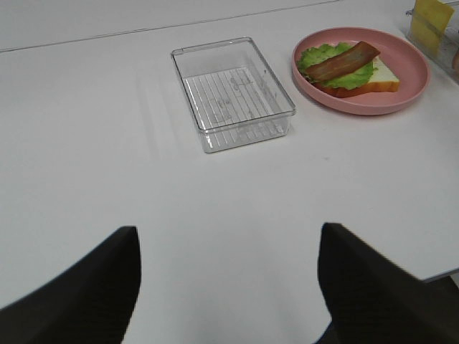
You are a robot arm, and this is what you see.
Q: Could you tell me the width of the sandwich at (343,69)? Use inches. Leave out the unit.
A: 5.4
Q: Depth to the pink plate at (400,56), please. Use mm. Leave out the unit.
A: 592
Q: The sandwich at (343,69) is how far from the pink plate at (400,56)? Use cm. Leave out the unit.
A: 12.5
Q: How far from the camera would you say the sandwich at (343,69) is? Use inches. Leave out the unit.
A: 21.4
